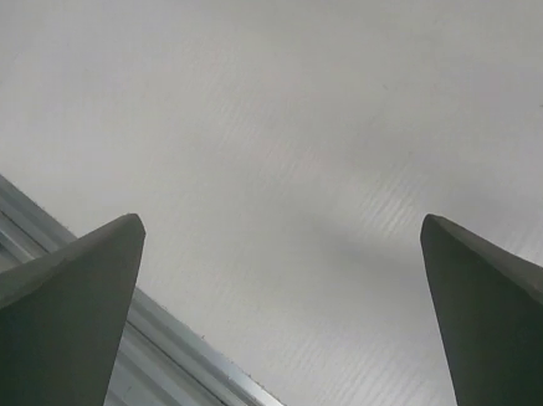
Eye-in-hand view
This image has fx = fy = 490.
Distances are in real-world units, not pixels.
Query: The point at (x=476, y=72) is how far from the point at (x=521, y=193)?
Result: approx. 8.4 cm
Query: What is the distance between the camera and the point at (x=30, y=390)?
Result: approx. 9.0 cm
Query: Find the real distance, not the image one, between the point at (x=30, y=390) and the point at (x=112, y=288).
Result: approx. 4.1 cm
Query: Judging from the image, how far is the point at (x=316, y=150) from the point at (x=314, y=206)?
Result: approx. 4.0 cm
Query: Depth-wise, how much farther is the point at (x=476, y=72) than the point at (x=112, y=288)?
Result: approx. 18.5 cm
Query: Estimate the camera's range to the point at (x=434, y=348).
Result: approx. 31.2 cm
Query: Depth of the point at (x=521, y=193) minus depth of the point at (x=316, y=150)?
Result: approx. -4.7 cm
